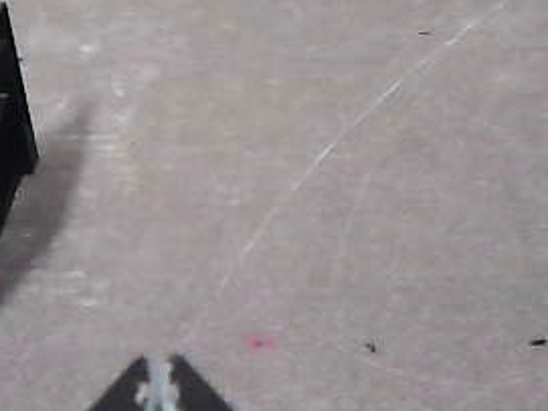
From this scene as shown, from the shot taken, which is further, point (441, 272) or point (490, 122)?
point (490, 122)

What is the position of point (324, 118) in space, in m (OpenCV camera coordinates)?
(0.024, -0.041, 0.439)

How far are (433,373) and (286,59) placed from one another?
0.240 metres

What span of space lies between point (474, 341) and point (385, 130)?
0.142m

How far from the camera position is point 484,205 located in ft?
1.231

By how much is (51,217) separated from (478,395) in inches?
7.35

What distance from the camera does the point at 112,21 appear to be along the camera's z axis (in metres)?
0.551

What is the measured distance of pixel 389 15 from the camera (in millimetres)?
535

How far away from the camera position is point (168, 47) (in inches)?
20.28

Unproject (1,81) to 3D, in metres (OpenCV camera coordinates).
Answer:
(-0.114, -0.052, 0.372)

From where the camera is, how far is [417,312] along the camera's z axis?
1.058 feet

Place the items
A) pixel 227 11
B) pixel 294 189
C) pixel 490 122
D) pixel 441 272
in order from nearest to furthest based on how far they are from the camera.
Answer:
pixel 441 272 < pixel 294 189 < pixel 490 122 < pixel 227 11

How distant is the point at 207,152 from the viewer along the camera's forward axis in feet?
1.366

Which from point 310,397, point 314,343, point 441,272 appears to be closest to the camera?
point 310,397

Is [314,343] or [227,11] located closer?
[314,343]

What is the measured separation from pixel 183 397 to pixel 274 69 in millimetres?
383

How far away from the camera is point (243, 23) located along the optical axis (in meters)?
0.537

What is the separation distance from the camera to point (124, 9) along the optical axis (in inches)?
22.25

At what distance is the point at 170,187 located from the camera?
1.294 ft

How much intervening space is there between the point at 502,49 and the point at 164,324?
263 mm

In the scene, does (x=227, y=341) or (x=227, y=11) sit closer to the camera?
(x=227, y=341)

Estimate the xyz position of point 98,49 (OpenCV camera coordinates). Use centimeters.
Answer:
(-10.1, -9.0, 51.7)

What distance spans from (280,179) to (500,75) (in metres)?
0.140
